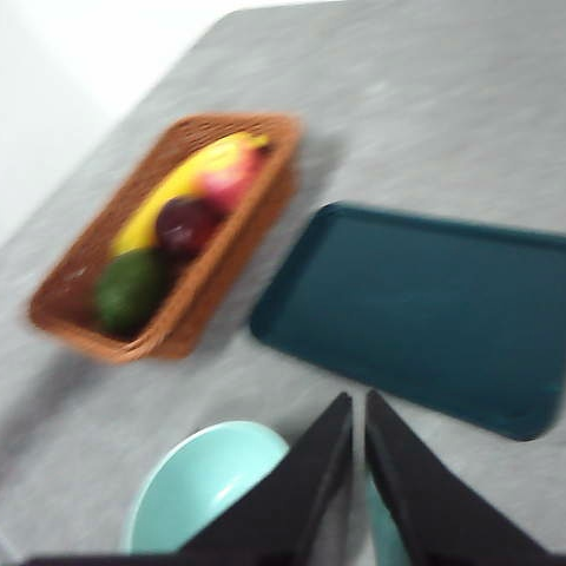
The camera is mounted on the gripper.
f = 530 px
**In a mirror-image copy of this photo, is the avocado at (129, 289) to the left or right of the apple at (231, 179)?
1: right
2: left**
1

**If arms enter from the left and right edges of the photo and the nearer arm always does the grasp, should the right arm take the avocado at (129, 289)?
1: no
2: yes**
1

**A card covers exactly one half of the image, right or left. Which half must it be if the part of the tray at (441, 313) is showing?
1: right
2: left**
2

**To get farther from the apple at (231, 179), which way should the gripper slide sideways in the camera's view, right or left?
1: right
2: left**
1

